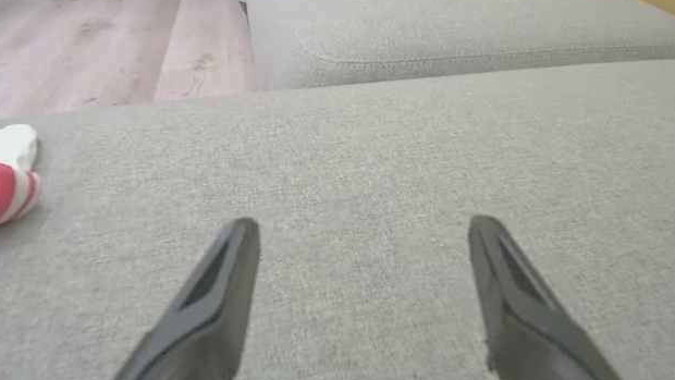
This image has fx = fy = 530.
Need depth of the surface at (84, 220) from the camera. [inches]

10 inches

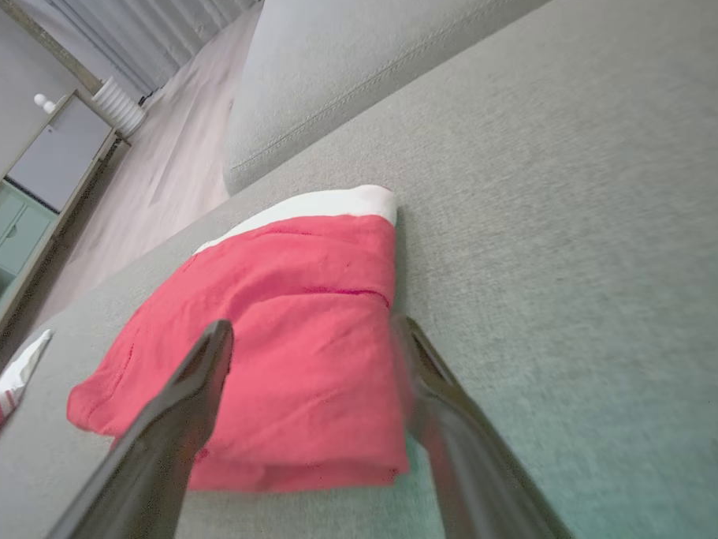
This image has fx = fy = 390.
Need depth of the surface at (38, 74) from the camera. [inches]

102 inches

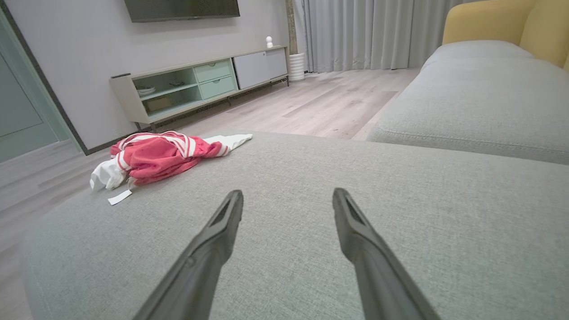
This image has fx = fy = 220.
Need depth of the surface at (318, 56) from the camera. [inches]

150 inches

